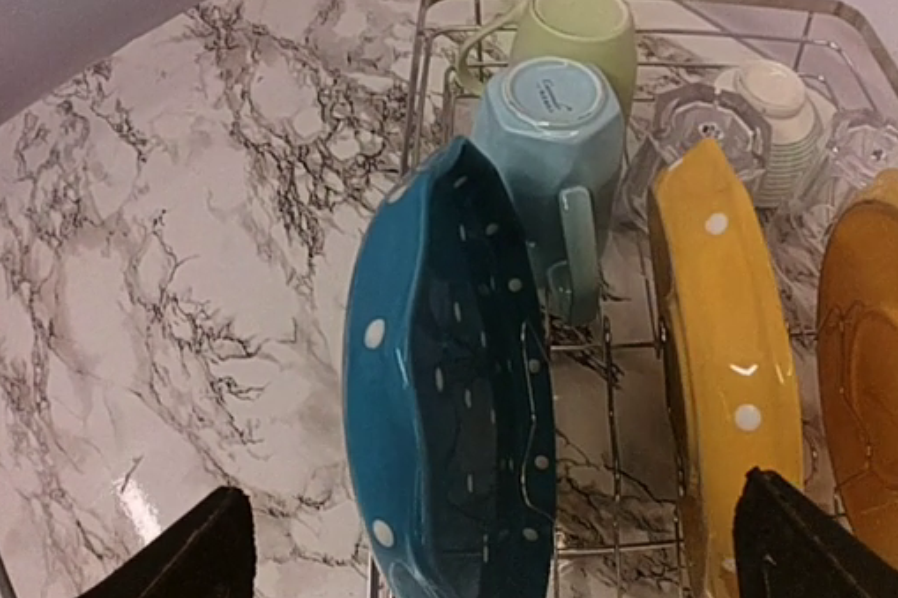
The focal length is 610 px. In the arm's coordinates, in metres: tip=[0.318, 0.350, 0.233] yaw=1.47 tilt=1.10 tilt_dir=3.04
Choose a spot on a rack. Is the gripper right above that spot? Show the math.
Rack: at (618, 583)
Going straight down, the gripper lands at: (491, 573)
Gap right in the image ~ 0.065 m
Gap up in the image ~ -0.005 m
Image right, in the arm's axes = (cos(yaw), sin(yaw)) = (cos(1.47), sin(1.47)) = (0.101, 0.995)
Image up, in the arm's axes = (-sin(yaw), cos(yaw)) = (-0.995, 0.101)
Move = gap right * image right + gap up * image up = 0.065 * (0.101, 0.995) + (-0.005) * (-0.995, 0.101) = (0.012, 0.064) m
New position = tip + move = (0.318, 0.350) + (0.012, 0.064) = (0.330, 0.414) m
Distance to move = sqrt(0.012**2 + 0.064**2) = 0.065 m
Lined up (within 0.02 m)? 0.065 >= 0.02, so no
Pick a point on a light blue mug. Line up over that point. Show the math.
Light blue mug: at (547, 127)
Going straight down, the gripper lands at: (491, 573)
Gap right in the image ~ 0.028 m
Gap up in the image ~ 0.170 m
Image right, in the arm's axes = (cos(yaw), sin(yaw)) = (cos(1.47), sin(1.47)) = (0.101, 0.995)
Image up, in the arm's axes = (-sin(yaw), cos(yaw)) = (-0.995, 0.101)
Move = gap right * image right + gap up * image up = 0.028 * (0.101, 0.995) + 0.170 * (-0.995, 0.101) = (-0.166, 0.045) m
New position = tip + move = (0.318, 0.350) + (-0.166, 0.045) = (0.152, 0.395) m
Distance to move = sqrt((-0.166)**2 + 0.045**2) = 0.172 m
Lined up already (within 0.02 m)? 0.172 >= 0.02, so no
